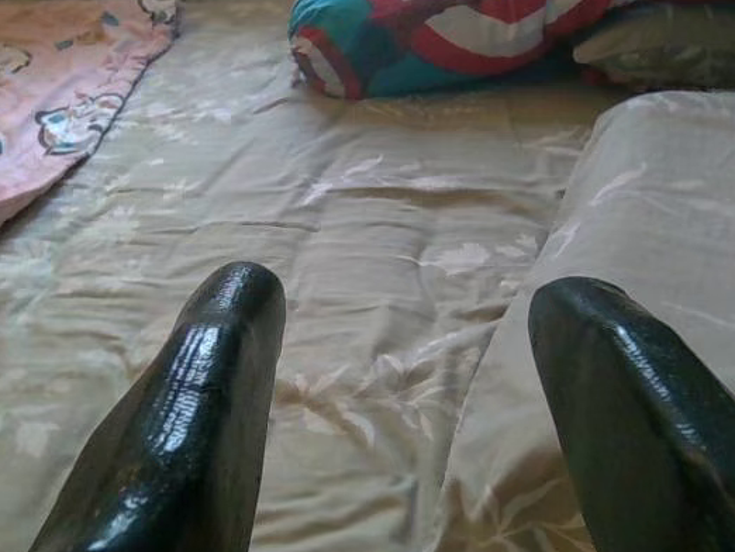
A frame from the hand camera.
* **pixel (x=268, y=207) observed depth:** 708 millimetres
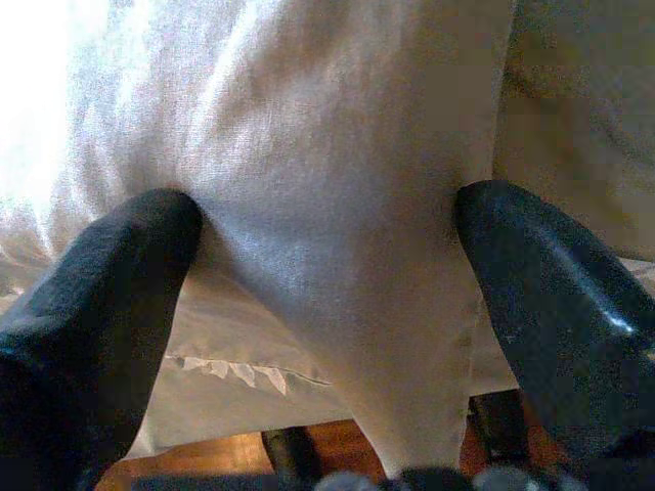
* **pixel (x=417, y=373) observed depth:** 112 millimetres
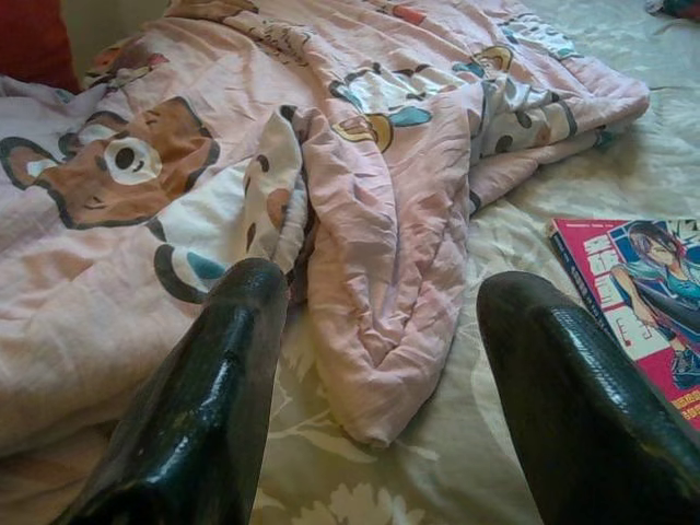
* **pixel (x=71, y=395) observed depth:** 209 millimetres
